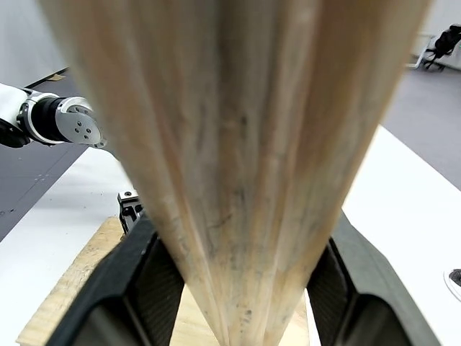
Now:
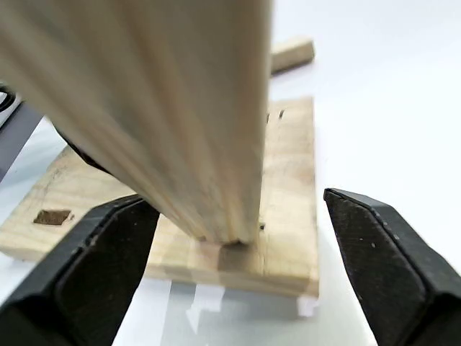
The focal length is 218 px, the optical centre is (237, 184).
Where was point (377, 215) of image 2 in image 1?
on the gripper
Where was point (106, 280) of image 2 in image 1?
on the gripper
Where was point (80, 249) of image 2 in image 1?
on the gripper
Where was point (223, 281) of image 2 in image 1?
out of view
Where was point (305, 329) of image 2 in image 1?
out of view
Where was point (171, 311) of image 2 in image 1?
out of view
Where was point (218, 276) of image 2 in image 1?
out of view
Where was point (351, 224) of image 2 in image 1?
on the gripper
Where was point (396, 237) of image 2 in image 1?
on the gripper
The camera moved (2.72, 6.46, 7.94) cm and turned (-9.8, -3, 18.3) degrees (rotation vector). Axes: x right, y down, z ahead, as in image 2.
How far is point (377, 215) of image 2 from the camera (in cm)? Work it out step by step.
Same point in image 1: it moves with the camera, so can't triangulate
Estimated depth ≈ 6.6 cm
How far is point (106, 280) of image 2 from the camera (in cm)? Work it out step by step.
Same point in image 1: it moves with the camera, so can't triangulate
Estimated depth ≈ 6.2 cm
